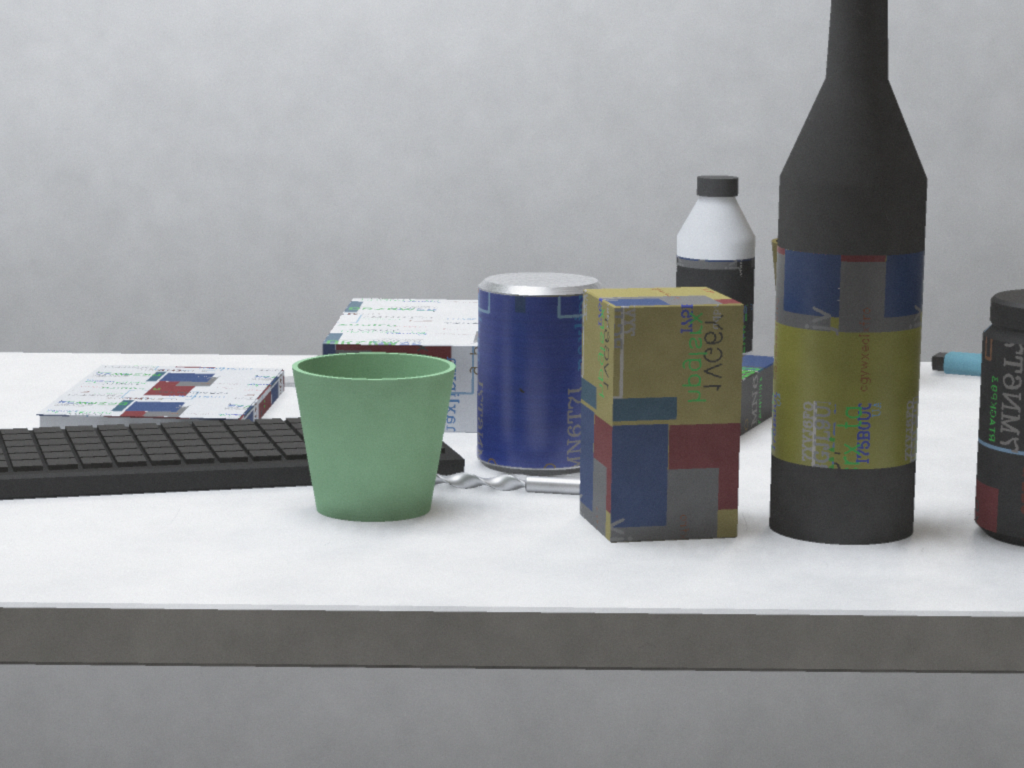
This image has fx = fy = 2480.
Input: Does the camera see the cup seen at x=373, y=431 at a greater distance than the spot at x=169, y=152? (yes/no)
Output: No
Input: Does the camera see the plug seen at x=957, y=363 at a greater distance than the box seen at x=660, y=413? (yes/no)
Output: Yes
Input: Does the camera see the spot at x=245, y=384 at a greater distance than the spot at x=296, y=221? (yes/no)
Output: No
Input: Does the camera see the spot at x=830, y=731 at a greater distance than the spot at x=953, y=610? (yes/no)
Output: Yes
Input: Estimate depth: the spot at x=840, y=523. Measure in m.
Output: Roughly 1.28 m
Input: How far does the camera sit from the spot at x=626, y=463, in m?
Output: Roughly 1.27 m
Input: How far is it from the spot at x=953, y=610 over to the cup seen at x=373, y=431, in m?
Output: Roughly 0.32 m
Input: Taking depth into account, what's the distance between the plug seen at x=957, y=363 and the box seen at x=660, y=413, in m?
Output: Roughly 0.58 m
